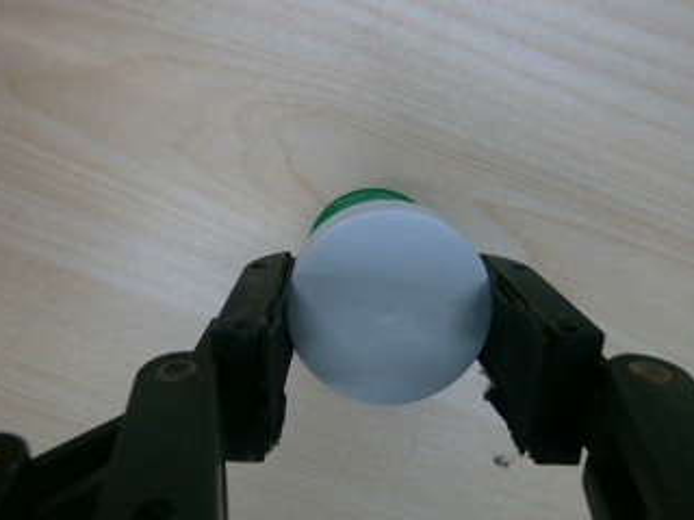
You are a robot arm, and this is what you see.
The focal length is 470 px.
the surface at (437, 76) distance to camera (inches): 5.7
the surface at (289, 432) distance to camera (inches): 6.7
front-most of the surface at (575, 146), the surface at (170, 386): surface at (170, 386)
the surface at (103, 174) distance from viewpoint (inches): 6.0
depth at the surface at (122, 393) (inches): 6.6
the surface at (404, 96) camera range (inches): 5.8
